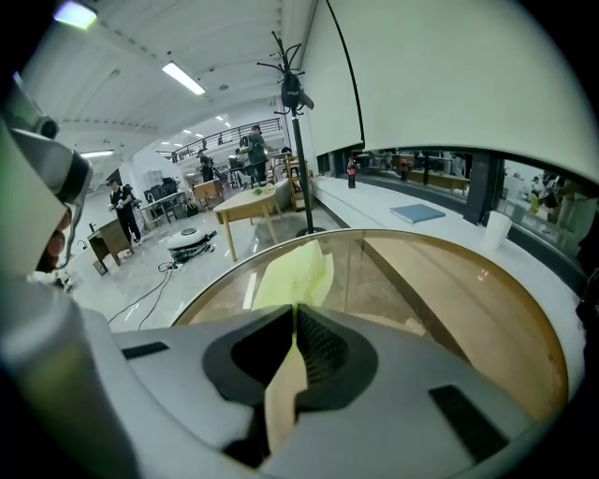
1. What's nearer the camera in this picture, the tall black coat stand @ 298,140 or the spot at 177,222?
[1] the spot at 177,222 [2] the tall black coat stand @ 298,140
2
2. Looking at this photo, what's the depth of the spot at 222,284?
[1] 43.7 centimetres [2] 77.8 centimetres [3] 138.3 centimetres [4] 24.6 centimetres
4
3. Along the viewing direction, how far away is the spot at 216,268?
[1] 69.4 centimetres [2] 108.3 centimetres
2
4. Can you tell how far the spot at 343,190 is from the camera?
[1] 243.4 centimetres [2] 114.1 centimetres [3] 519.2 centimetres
2
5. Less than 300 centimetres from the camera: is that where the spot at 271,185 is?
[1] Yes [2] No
1
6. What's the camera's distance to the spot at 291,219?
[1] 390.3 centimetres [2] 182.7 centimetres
2
